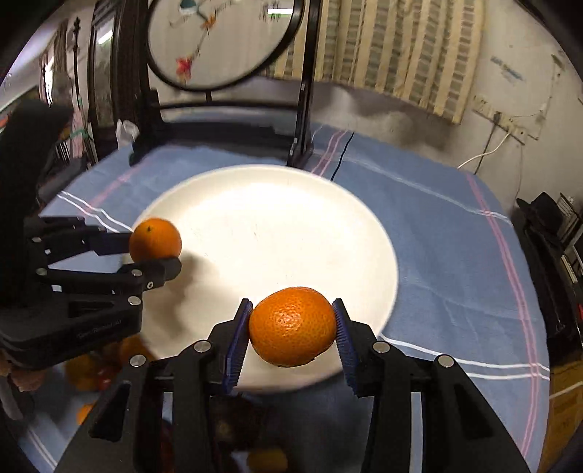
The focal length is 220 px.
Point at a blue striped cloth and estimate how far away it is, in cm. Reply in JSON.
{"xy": [466, 298], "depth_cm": 19.5}
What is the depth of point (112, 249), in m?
0.133
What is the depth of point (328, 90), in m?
0.785
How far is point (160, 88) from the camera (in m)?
0.969
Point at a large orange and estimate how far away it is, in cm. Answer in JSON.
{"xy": [292, 326], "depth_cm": 9.1}
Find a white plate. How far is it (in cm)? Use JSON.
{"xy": [259, 230], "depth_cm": 23.7}
